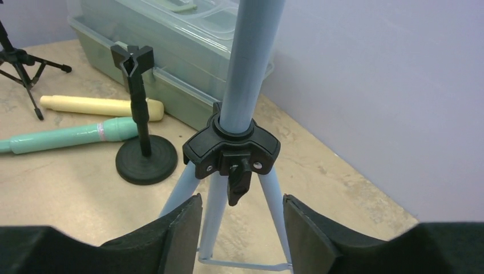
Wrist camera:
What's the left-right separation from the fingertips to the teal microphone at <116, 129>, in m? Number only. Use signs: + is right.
-0.236
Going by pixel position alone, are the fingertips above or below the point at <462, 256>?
above
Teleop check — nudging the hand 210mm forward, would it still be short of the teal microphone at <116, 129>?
yes
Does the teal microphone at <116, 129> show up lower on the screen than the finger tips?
no
